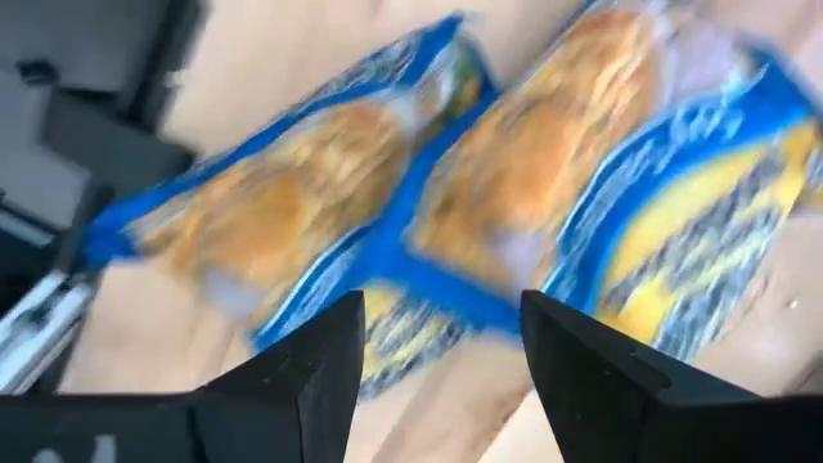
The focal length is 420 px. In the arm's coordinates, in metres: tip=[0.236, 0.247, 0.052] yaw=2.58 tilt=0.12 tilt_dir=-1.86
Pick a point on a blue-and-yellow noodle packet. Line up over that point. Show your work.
Blue-and-yellow noodle packet: pixel (252, 225)
Where the gripper would land: (446, 281)
Error right in the picture ~ -0.063 m
Error up in the picture ~ 0.014 m
Picture right, in the arm's axes = (cos(yaw), sin(yaw)) = (cos(2.58), sin(2.58)) = (-0.846, 0.533)
Picture up, in the arm's axes = (-sin(yaw), cos(yaw)) = (-0.533, -0.846)
Move = error right * picture right + error up * picture up = -0.063 * (-0.846, 0.533) + 0.014 * (-0.533, -0.846) = (0.046, -0.045) m
Target = tip + move = (0.236, 0.247) + (0.046, -0.045) = (0.282, 0.202) m
Distance to move = sqrt(0.046**2 + (-0.045)**2) = 0.064 m
Lined up before moving (within 0.02 m)? 0.064 >= 0.02, so no
